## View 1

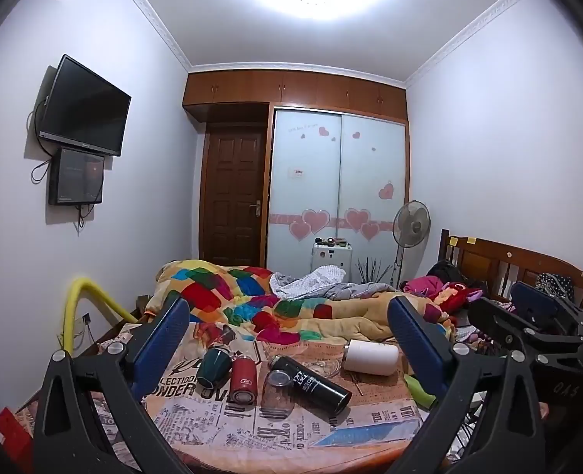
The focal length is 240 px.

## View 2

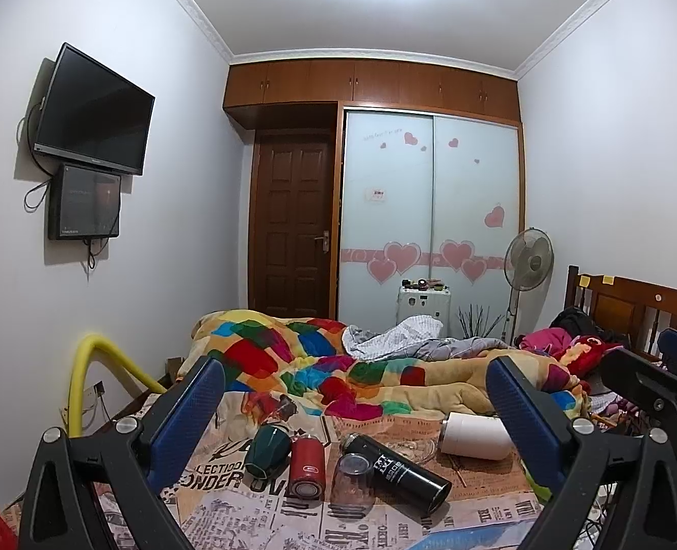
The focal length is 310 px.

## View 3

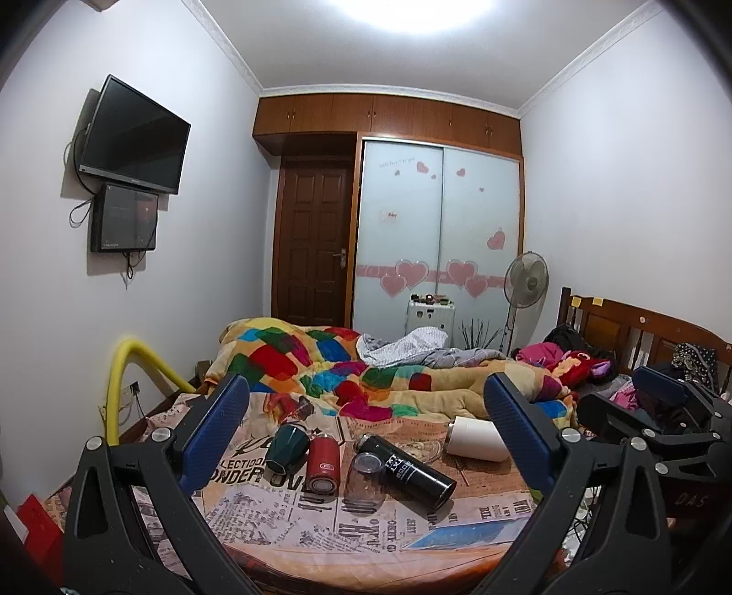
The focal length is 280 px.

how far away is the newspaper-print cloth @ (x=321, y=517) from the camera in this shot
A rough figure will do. 34 cm
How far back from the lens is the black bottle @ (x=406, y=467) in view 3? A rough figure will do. 41 cm
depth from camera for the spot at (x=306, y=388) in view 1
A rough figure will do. 42 cm
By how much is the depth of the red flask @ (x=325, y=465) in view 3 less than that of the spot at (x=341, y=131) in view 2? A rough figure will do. 184 cm
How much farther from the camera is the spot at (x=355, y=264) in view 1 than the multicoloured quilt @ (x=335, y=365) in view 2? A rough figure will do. 135 cm
